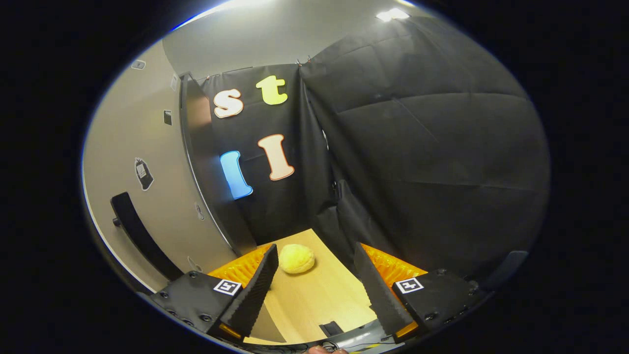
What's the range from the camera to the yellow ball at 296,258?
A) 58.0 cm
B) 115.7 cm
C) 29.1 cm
A)
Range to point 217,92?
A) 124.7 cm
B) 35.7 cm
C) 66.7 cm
C)
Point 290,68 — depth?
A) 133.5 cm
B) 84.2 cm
B)
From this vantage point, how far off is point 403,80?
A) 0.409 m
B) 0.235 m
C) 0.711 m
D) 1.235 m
A)
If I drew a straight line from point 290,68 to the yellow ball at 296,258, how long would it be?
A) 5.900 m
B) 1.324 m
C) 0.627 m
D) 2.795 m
B)
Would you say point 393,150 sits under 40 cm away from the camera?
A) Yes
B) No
B)
